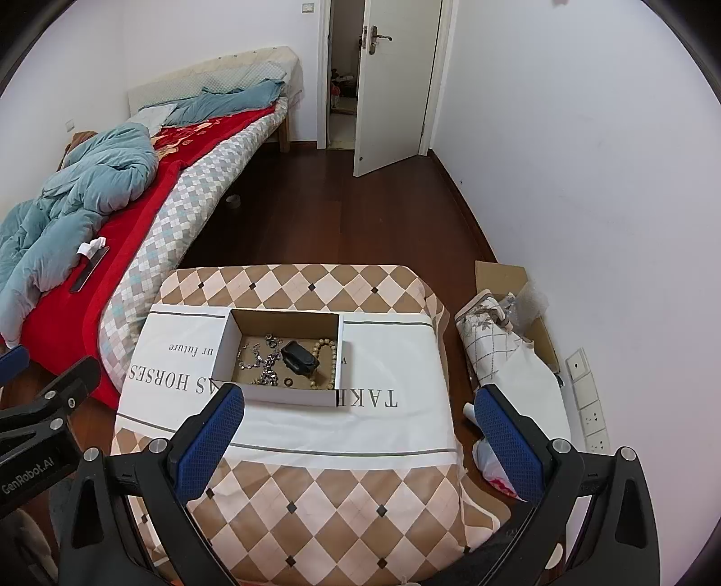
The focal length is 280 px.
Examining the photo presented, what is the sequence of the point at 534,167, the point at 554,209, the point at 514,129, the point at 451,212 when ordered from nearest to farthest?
the point at 554,209 → the point at 534,167 → the point at 514,129 → the point at 451,212

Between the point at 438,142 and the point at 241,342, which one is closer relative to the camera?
the point at 241,342

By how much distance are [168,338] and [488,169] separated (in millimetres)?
1496

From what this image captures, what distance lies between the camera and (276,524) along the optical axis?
27.9 centimetres

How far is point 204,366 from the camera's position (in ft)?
1.362

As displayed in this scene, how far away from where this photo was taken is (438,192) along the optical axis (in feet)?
5.637

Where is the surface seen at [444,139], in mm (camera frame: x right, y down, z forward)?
(648, -1267, 1765)

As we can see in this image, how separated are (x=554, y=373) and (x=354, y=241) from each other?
41.00 inches

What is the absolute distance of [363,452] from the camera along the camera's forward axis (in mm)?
356

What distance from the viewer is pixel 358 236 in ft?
4.436

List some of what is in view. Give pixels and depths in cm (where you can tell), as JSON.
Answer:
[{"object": "open cardboard box", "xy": [289, 393], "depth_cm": 35.2}, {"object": "carton", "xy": [499, 277], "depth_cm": 90.5}, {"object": "checked cloth", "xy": [343, 496], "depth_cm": 31.4}, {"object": "black watch", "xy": [300, 356], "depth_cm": 38.5}, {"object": "beaded bracelet", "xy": [331, 363]}]

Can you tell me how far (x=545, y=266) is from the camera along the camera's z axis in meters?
0.833

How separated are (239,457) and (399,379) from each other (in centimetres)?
27.4

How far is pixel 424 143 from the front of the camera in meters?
2.035

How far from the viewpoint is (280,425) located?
37.0 centimetres

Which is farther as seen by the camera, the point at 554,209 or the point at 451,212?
the point at 451,212

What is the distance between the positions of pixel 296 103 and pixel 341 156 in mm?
600

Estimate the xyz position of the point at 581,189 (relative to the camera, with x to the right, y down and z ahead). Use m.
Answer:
(0.694, -0.365, 0.597)
